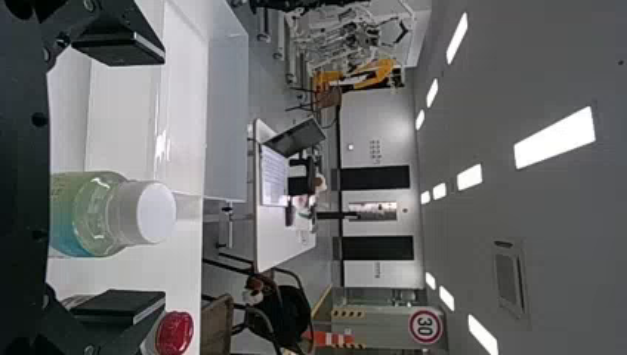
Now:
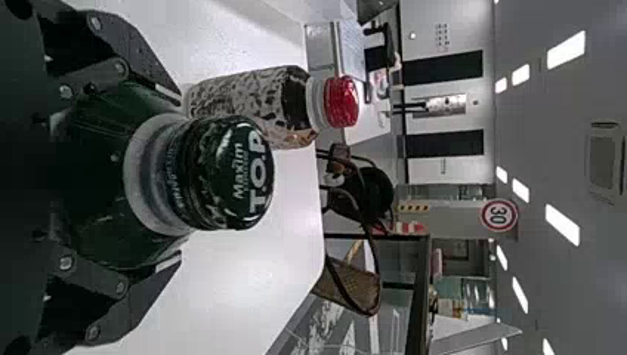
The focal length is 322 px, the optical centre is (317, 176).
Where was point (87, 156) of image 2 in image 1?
out of view
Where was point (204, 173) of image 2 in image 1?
out of view
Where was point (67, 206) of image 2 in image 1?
out of view
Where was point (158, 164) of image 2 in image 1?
out of view
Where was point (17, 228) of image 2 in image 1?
out of view
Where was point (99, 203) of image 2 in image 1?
out of view
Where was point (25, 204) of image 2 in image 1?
out of view
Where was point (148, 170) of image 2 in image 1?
out of view
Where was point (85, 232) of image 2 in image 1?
out of view
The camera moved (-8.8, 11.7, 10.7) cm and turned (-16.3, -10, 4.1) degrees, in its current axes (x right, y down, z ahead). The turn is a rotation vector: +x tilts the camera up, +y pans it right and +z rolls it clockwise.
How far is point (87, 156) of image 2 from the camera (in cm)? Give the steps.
Match in image 1: out of view, so can't triangulate
Depth ≈ 9.6 cm
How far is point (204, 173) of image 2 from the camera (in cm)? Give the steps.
Match in image 1: out of view, so can't triangulate
Depth ≈ 9.9 cm
